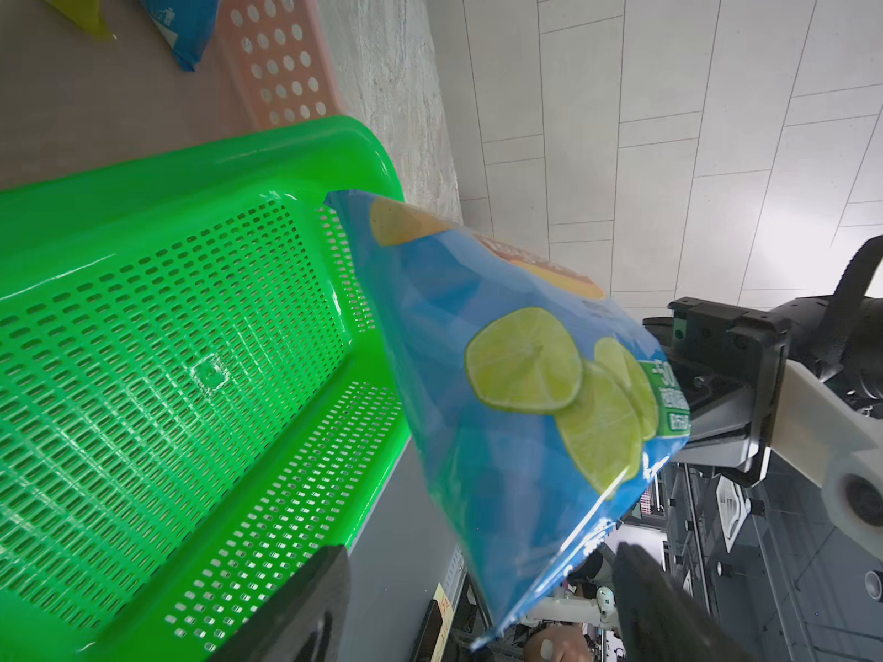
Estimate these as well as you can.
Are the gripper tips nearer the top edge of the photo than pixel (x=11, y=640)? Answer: Yes.
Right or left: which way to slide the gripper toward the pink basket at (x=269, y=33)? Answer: Left.
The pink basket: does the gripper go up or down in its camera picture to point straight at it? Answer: Up.
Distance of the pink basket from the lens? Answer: About 0.264 meters.
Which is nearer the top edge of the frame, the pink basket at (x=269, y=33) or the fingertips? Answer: The pink basket at (x=269, y=33).
